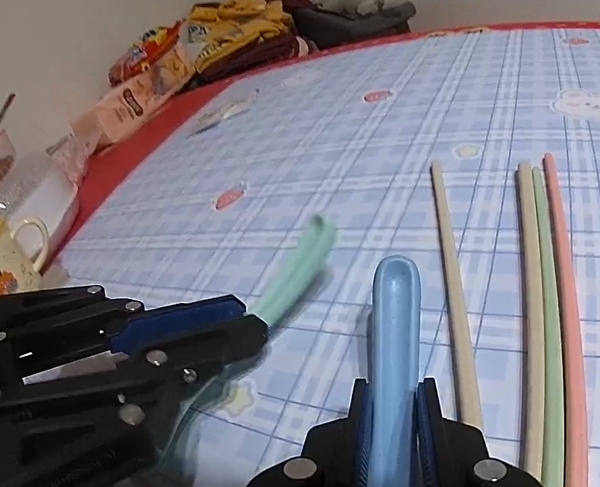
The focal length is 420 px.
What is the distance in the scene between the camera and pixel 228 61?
79.6cm

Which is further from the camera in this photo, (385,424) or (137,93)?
(137,93)

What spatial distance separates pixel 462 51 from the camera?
387 millimetres

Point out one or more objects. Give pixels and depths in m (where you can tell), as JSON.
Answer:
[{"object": "blue spoon", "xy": [395, 321], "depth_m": 0.135}, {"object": "green spoon", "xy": [297, 274], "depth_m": 0.190}, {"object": "cup", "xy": [7, 261]}]

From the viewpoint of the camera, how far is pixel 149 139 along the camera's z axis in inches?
23.58

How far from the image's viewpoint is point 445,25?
107.8 centimetres

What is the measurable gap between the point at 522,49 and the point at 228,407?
1.334 feet

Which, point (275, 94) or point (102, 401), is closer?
point (102, 401)

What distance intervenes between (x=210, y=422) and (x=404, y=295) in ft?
0.329

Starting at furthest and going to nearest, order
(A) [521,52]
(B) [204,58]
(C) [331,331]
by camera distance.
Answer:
(B) [204,58] → (A) [521,52] → (C) [331,331]

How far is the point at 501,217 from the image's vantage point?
0.183 meters

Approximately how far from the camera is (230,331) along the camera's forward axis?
0.156 metres

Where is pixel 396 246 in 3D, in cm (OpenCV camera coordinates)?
(4.7, 0.1, 19.8)

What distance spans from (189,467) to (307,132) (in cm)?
27.9

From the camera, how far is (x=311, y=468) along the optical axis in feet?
0.250

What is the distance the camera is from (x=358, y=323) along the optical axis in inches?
6.79

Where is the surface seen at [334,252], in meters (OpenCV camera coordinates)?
(0.018, 0.005, 0.214)

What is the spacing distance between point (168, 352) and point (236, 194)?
0.190 m
